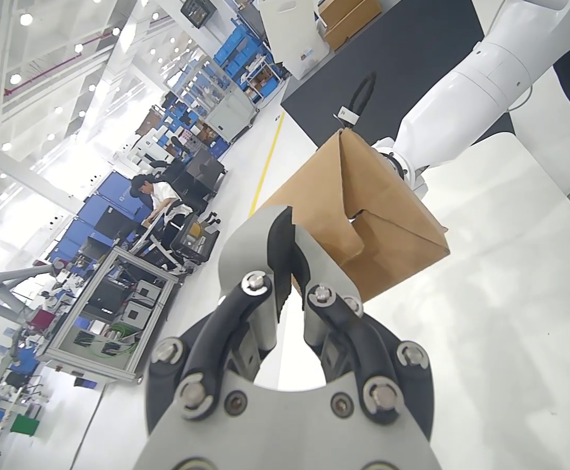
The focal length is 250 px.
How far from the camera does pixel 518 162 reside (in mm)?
436

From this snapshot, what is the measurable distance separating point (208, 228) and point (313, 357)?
10.007 feet

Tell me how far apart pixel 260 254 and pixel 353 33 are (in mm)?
1129

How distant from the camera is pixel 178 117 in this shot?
657.2 centimetres

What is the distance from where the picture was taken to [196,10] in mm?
5568

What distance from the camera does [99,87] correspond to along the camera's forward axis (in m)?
6.241

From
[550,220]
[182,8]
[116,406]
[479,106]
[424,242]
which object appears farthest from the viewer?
[182,8]

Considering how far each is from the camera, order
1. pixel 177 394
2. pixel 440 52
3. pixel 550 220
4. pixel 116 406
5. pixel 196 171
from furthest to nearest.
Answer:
pixel 196 171 > pixel 116 406 > pixel 440 52 > pixel 550 220 > pixel 177 394

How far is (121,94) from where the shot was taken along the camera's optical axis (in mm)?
6423

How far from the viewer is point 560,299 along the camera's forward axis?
0.302 meters

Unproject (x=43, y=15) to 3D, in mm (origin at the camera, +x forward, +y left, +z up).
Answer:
(4902, 5434, 4917)

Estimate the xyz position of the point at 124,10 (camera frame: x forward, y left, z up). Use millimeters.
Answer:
(5869, 4111, 5719)

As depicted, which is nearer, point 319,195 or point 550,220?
point 319,195

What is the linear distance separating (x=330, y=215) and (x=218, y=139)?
7038mm

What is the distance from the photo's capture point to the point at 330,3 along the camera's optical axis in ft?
2.746

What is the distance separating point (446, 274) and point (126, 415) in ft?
10.413

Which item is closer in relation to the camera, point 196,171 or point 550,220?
point 550,220

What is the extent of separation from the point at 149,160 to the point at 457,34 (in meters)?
4.524

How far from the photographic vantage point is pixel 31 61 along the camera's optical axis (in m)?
5.452

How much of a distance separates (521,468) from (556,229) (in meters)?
0.323

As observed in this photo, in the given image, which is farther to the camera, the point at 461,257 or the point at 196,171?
the point at 196,171

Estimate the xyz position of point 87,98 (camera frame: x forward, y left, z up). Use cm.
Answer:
(652.7, 542.3, 372.5)

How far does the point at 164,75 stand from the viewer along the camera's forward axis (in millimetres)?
6586
